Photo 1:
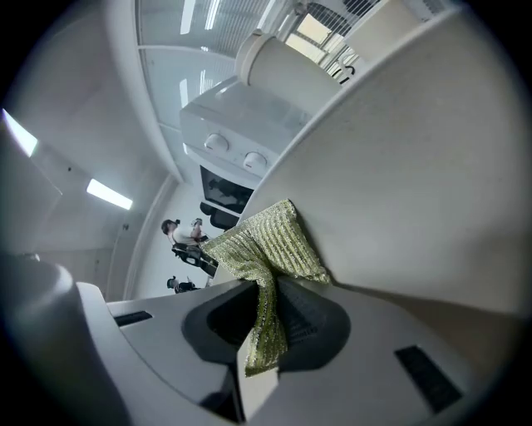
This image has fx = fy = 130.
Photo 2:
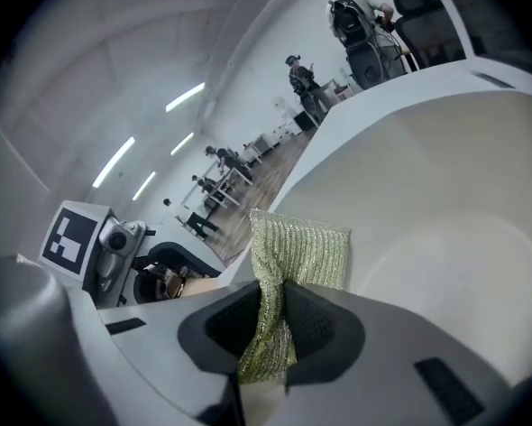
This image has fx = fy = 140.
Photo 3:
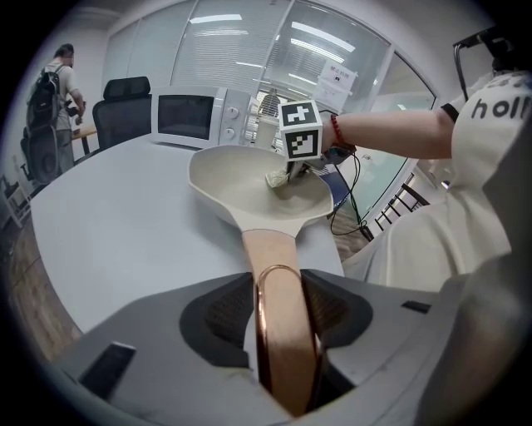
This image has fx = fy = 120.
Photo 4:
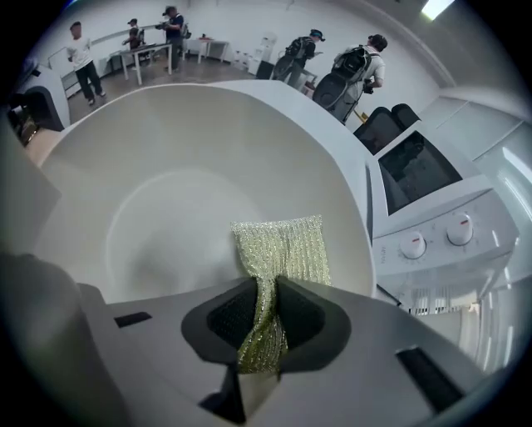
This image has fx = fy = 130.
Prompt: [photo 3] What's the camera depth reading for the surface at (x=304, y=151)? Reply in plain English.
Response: The distance from the camera to the surface at (x=304, y=151) is 0.20 meters.

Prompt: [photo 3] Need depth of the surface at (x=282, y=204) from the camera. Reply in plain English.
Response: The range from the camera to the surface at (x=282, y=204) is 0.32 meters.

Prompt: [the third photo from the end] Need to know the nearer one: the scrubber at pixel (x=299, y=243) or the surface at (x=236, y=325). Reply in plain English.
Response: From the camera's viewpoint, the closer of the scrubber at pixel (x=299, y=243) and the surface at (x=236, y=325) is the surface at (x=236, y=325).

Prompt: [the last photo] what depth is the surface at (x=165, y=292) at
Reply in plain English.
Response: The surface at (x=165, y=292) appears at a camera distance of 0.09 meters.

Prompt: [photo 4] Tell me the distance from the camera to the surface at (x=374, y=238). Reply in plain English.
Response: Relative to the camera, the surface at (x=374, y=238) sits at a depth of 0.21 meters.

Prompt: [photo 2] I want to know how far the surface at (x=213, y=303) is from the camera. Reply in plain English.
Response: The photo places the surface at (x=213, y=303) at a depth of 0.06 meters.

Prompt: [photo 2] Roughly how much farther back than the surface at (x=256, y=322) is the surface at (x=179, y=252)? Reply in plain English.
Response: Measured from the camera, the surface at (x=179, y=252) sits behind the surface at (x=256, y=322) by 0.03 meters.

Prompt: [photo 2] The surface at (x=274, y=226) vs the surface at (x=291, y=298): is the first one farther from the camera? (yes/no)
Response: Yes.

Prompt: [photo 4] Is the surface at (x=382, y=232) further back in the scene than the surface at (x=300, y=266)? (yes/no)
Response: Yes.

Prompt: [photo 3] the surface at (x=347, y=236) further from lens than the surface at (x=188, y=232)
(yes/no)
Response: Yes.

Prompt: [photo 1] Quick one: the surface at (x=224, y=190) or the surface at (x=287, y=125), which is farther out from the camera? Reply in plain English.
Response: Of the two, the surface at (x=287, y=125) and the surface at (x=224, y=190), the farther is the surface at (x=224, y=190).

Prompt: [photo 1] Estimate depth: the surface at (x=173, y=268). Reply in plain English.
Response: The distance between the lens and the surface at (x=173, y=268) is 2.58 meters.

